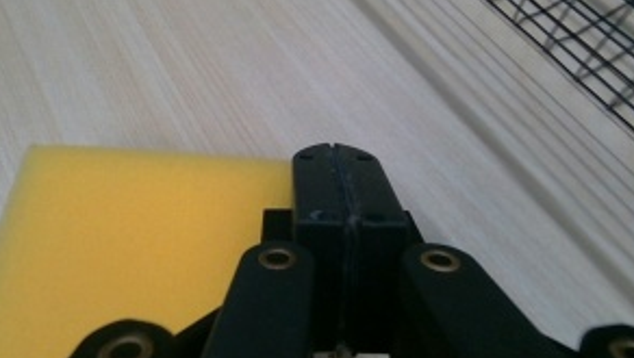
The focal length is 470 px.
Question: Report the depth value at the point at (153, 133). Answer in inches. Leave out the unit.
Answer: 5.9

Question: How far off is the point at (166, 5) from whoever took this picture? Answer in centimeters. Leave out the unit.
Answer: 17.0

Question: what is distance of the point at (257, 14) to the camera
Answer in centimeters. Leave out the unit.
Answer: 16.7

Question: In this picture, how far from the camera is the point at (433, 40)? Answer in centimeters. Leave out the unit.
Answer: 15.9

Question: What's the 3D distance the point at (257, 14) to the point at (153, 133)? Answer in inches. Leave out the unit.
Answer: 2.3

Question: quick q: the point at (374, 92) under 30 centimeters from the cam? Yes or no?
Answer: yes

